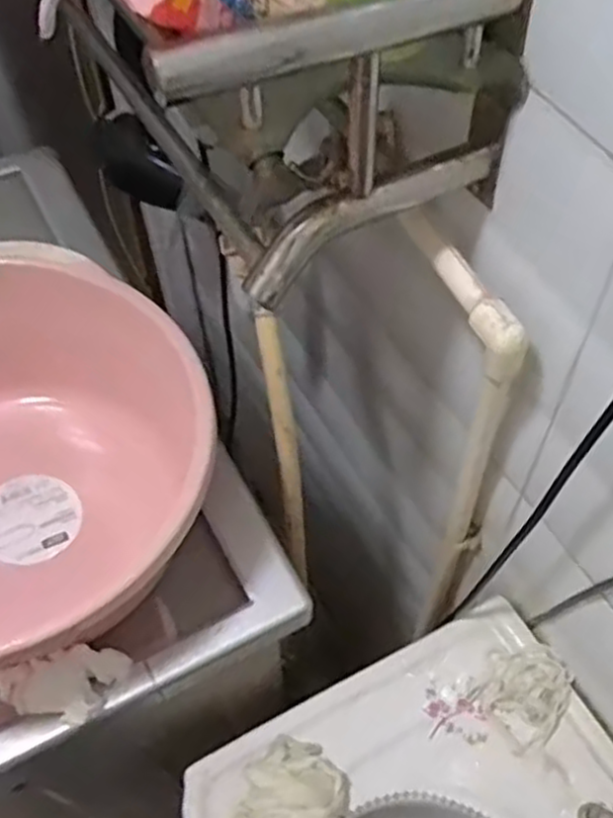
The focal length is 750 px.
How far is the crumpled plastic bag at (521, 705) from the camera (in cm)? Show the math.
Opposite edges: (524, 647), (524, 752)
Physical size ≈ 9.8 cm
Size in pixels = 752 - 647 = 105 px
Depth = focal length · physical size / size in pixels = 750 · 9.8 / 105 = 70.0 cm
